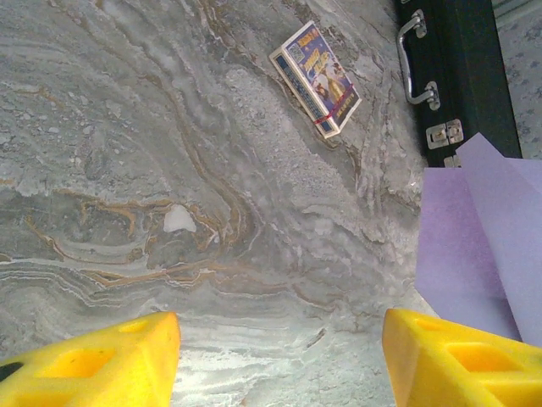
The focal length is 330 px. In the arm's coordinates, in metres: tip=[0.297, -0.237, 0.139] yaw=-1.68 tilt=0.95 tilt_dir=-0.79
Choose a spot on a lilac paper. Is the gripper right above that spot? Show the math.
Lilac paper: at (458, 281)
Where the gripper would land: (134, 306)
Error right in the picture ≈ 0.189 m
Error up in the picture ≈ 0.013 m
Picture right, in the arm's axes = (cos(yaw), sin(yaw)) = (cos(-1.68), sin(-1.68)) = (-0.109, -0.994)
Picture up, in the arm's axes = (-sin(yaw), cos(yaw)) = (0.994, -0.109)
Move = error right · picture right + error up · picture up = 0.189 · (-0.109, -0.994) + 0.013 · (0.994, -0.109) = (-0.008, -0.189) m
Goal = tip + move = (0.297, -0.237) + (-0.008, -0.189) = (0.289, -0.426) m
Length of the move = √((-0.008)² + (-0.189)²) = 0.189 m
Lined up (within 0.02 m)? 0.189 ≥ 0.02, so no
